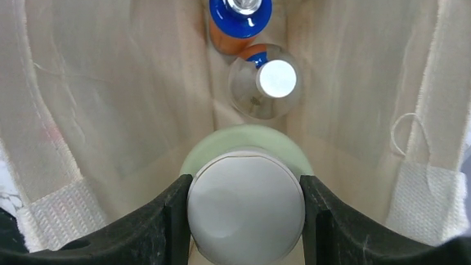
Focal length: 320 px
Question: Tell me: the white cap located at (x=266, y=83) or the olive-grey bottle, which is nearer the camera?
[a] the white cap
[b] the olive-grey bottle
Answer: [b] the olive-grey bottle

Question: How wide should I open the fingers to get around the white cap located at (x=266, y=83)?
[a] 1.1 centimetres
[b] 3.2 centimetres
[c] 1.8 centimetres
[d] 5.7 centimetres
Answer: [b] 3.2 centimetres

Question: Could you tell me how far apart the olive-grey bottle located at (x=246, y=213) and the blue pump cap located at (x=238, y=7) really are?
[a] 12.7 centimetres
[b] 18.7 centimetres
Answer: [b] 18.7 centimetres

